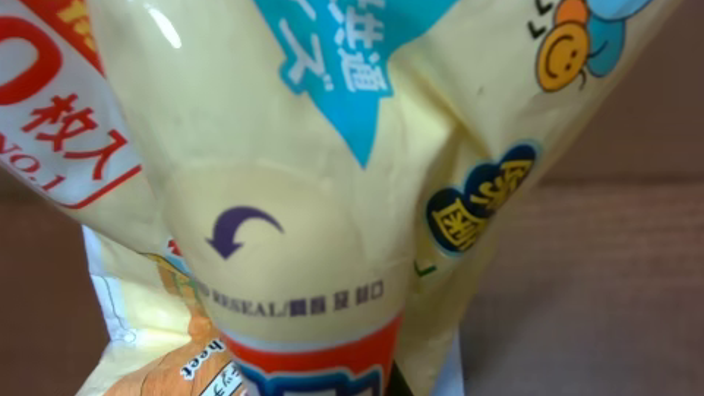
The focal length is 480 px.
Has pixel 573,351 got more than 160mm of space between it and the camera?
Yes.
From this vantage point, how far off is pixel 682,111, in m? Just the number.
0.291
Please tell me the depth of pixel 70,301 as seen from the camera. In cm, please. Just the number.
32.1
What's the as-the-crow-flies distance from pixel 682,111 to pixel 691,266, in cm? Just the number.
9.6
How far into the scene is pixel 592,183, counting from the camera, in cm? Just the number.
29.5
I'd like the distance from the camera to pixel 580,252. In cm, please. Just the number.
27.4
